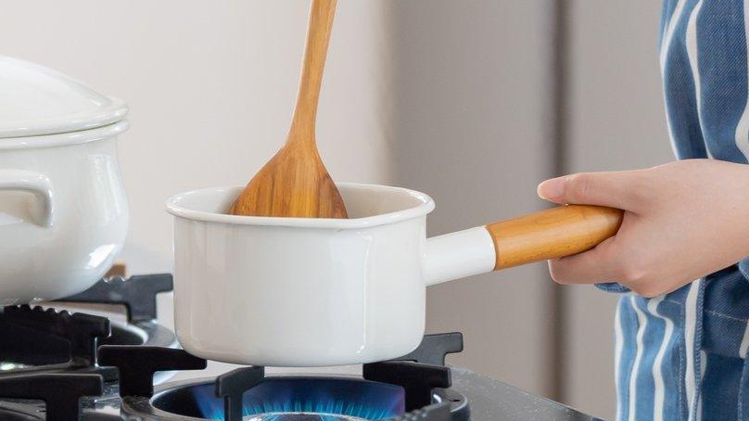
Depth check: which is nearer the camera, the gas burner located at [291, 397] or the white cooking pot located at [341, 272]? white cooking pot
